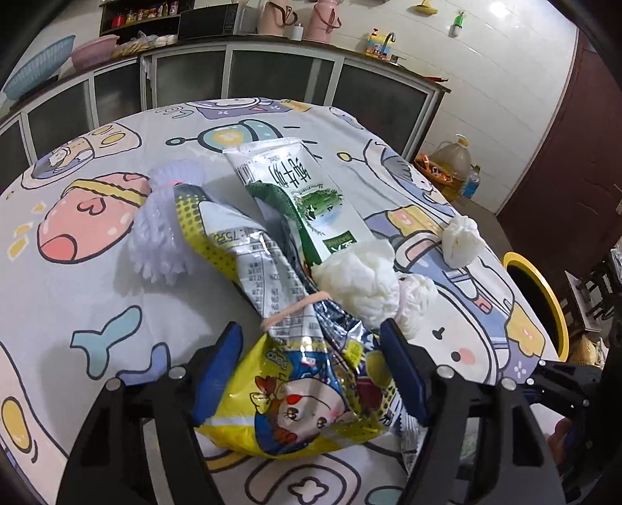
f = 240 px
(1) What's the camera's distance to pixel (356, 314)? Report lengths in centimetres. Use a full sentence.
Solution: The z-distance from the camera to pixel (356, 314) is 12.3 centimetres.
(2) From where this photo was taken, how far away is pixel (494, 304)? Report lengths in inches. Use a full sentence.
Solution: From the viewpoint of this photo, pixel (494, 304) is 8.0 inches away.
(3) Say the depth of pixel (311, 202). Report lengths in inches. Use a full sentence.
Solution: The z-distance from the camera to pixel (311, 202) is 7.4 inches.
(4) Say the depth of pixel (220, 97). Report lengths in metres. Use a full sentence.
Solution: In camera coordinates, pixel (220, 97) has a depth of 1.027 metres.
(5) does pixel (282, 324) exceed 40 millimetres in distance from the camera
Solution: Yes
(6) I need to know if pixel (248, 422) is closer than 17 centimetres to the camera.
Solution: Yes
